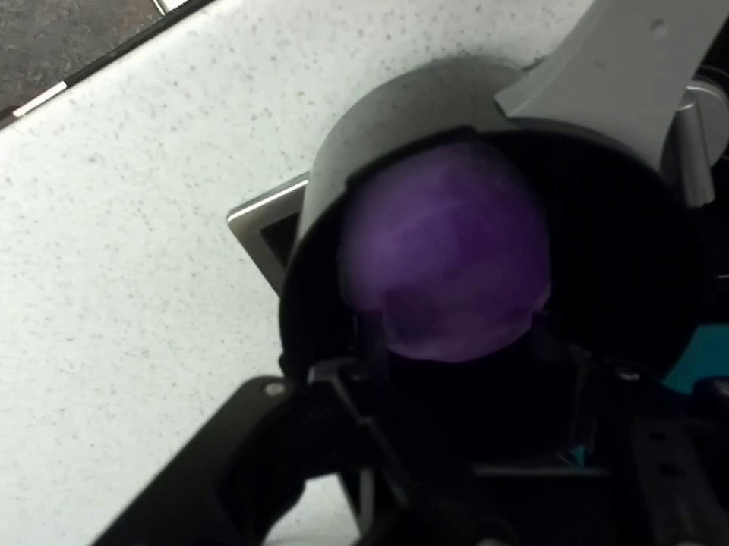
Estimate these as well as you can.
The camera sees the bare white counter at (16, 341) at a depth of 0.269 m.
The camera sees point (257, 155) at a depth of 0.215 m.
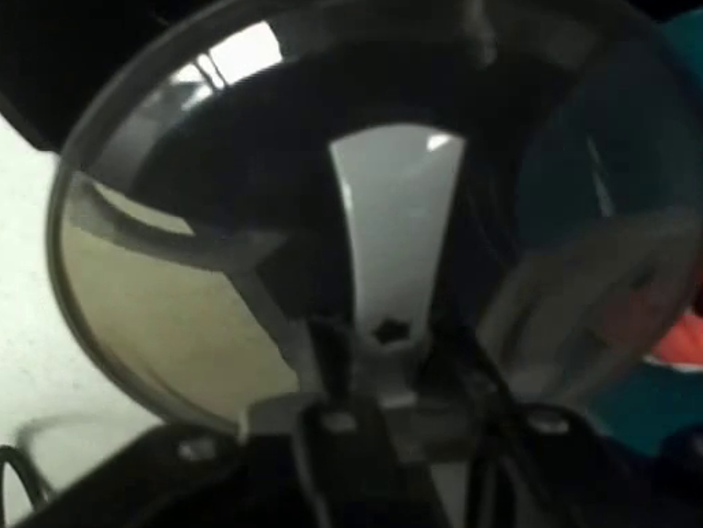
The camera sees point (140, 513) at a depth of 0.106 m.
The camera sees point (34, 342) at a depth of 0.352 m.
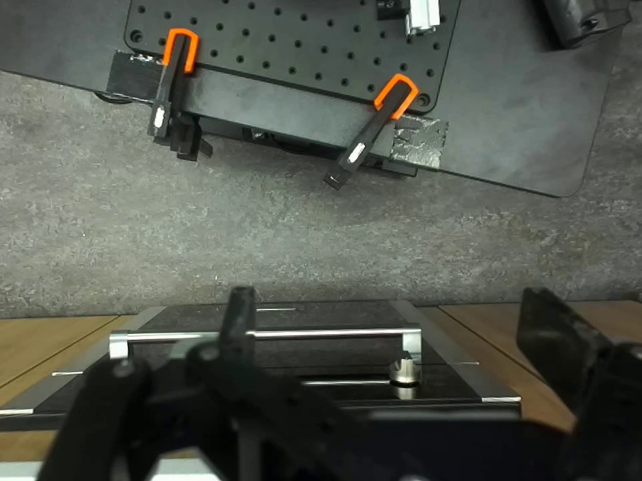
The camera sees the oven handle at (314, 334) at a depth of 0.700 m.
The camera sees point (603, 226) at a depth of 1.315 m.
